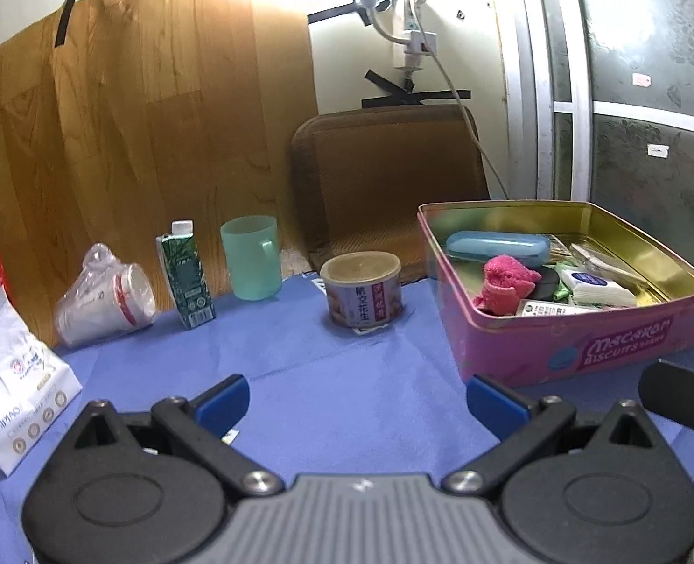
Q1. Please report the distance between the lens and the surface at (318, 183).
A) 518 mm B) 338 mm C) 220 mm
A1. A

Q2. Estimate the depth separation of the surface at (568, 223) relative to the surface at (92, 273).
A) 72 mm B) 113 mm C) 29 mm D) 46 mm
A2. A

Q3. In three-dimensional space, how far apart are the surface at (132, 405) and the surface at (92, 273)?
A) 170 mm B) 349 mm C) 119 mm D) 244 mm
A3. D

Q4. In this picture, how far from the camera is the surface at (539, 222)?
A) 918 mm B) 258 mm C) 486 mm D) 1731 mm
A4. C

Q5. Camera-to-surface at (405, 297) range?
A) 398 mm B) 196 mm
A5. A

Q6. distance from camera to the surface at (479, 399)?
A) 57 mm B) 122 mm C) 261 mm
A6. B

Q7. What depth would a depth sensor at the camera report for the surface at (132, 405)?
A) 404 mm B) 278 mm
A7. B

